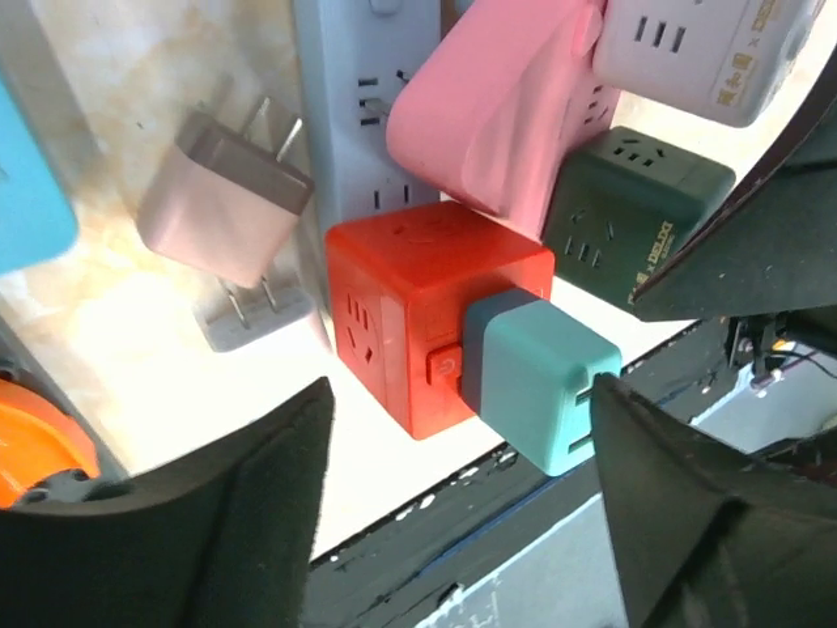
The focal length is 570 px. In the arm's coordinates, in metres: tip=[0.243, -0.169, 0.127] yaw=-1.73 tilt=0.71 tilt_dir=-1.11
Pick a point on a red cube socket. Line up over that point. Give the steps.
Red cube socket: pixel (425, 301)
Where the gripper would land: (400, 333)
Gap right in the image ≈ 0.005 m
Gap up in the image ≈ 0.013 m
Image right, in the arm's axes = (cos(yaw), sin(yaw)) = (cos(-1.73), sin(-1.73)) = (-0.159, -0.987)
Image up, in the arm's axes = (-sin(yaw), cos(yaw)) = (0.987, -0.159)
Move = gap right * image right + gap up * image up = 0.005 * (-0.159, -0.987) + 0.013 * (0.987, -0.159) = (0.012, -0.007) m
Goal = tip + move = (0.243, -0.169) + (0.012, -0.007) = (0.255, -0.176) m
Length of the move = sqrt(0.012^2 + (-0.007)^2) = 0.014 m
Lined up to begin with (within 0.02 m)? 0.014 < 0.02, so yes
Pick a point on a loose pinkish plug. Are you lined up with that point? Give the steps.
Loose pinkish plug: pixel (229, 196)
Where the gripper would land: (400, 333)
Gap right in the image ≈ -0.032 m
Gap up in the image ≈ 0.036 m
Image right, in the arm's axes = (cos(yaw), sin(yaw)) = (cos(-1.73), sin(-1.73)) = (-0.159, -0.987)
Image up, in the arm's axes = (-sin(yaw), cos(yaw)) = (0.987, -0.159)
Move = gap right * image right + gap up * image up = -0.032 * (-0.159, -0.987) + 0.036 * (0.987, -0.159) = (0.041, 0.026) m
Goal = tip + move = (0.243, -0.169) + (0.041, 0.026) = (0.284, -0.143) m
Length of the move = sqrt(0.041^2 + 0.026^2) = 0.049 m
Lined up (within 0.02 m)? 0.049 >= 0.02, so no
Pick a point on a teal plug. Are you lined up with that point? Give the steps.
Teal plug: pixel (540, 382)
Where the gripper would land: (400, 333)
Gap right in the image ≈ 0.021 m
Gap up in the image ≈ -0.002 m
Image right, in the arm's axes = (cos(yaw), sin(yaw)) = (cos(-1.73), sin(-1.73)) = (-0.159, -0.987)
Image up, in the arm's axes = (-sin(yaw), cos(yaw)) = (0.987, -0.159)
Move = gap right * image right + gap up * image up = 0.021 * (-0.159, -0.987) + (-0.002) * (0.987, -0.159) = (-0.005, -0.020) m
Goal = tip + move = (0.243, -0.169) + (-0.005, -0.020) = (0.238, -0.189) m
Length of the move = sqrt((-0.005)^2 + (-0.020)^2) = 0.021 m
Lined up (within 0.02 m)? 0.021 >= 0.02, so no
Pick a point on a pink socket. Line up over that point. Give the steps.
Pink socket: pixel (496, 106)
Where the gripper would land: (400, 333)
Gap right in the image ≈ 0.035 m
Gap up in the image ≈ 0.064 m
Image right, in the arm's axes = (cos(yaw), sin(yaw)) = (cos(-1.73), sin(-1.73)) = (-0.159, -0.987)
Image up, in the arm's axes = (-sin(yaw), cos(yaw)) = (0.987, -0.159)
Move = gap right * image right + gap up * image up = 0.035 * (-0.159, -0.987) + 0.064 * (0.987, -0.159) = (0.058, -0.045) m
Goal = tip + move = (0.243, -0.169) + (0.058, -0.045) = (0.301, -0.214) m
Length of the move = sqrt(0.058^2 + (-0.045)^2) = 0.073 m
Lined up to begin with (within 0.02 m)? 0.073 >= 0.02, so no
